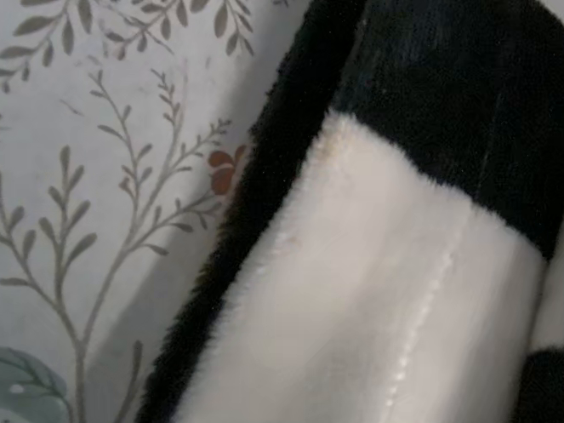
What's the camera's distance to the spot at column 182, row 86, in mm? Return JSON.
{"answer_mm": 152}
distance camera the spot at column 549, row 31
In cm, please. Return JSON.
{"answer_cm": 16.6}
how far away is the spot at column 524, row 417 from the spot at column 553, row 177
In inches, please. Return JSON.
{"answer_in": 2.5}
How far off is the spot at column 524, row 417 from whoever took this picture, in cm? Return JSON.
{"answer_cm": 13.6}
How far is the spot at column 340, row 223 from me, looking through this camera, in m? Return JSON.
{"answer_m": 0.131}
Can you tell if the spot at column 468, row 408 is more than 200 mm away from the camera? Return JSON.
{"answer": false}
